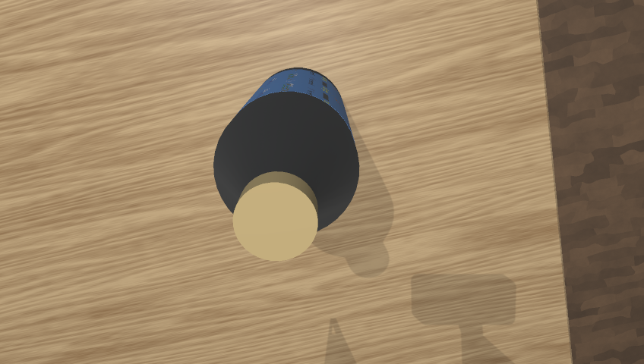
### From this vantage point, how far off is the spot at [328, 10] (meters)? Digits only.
0.356

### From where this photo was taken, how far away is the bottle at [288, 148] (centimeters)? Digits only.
20.4

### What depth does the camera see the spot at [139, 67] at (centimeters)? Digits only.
36.8

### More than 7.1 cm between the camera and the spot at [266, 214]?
Yep

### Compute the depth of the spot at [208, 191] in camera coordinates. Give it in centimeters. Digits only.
39.7

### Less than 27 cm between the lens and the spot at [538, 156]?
Nope

